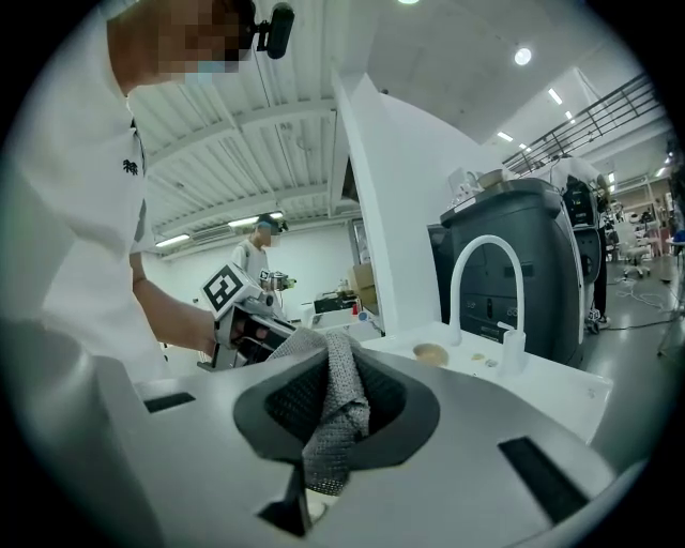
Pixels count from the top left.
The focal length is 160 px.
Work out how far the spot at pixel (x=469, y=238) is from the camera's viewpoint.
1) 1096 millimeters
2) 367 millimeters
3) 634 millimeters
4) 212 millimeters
3
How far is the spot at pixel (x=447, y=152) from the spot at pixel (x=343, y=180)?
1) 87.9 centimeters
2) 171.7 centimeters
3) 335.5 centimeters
2
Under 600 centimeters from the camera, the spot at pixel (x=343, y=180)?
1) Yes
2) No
1
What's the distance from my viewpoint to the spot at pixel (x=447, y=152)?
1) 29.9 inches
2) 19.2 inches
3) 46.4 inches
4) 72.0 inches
4
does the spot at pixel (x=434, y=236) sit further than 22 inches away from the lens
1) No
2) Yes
2
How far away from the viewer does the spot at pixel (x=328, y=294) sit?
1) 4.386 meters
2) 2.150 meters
2
